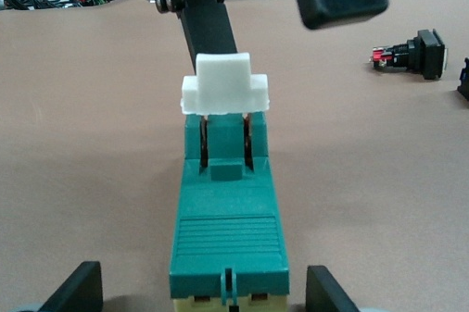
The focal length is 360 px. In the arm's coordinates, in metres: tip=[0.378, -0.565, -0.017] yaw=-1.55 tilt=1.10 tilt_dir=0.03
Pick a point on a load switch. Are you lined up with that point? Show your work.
Load switch: pixel (227, 229)
Spot straight below the gripper: (205, 284)
Error right in the image ≈ 0.011 m
Error up in the image ≈ -0.002 m
Image right, in the arm's axes = (cos(yaw), sin(yaw)) = (cos(-1.55), sin(-1.55)) = (0.021, -1.000)
Image up, in the arm's axes = (-sin(yaw), cos(yaw)) = (1.000, 0.021)
Move = error right × image right + error up × image up = 0.011 × (0.021, -1.000) + (-0.002) × (1.000, 0.021) = (-0.002, -0.011) m
New position = tip + move = (0.378, -0.565) + (-0.002, -0.011) = (0.376, -0.576) m
Length of the move = √((-0.002)² + (-0.011)²) = 0.011 m
Lined up (within 0.02 m)? 0.011 < 0.02, so yes
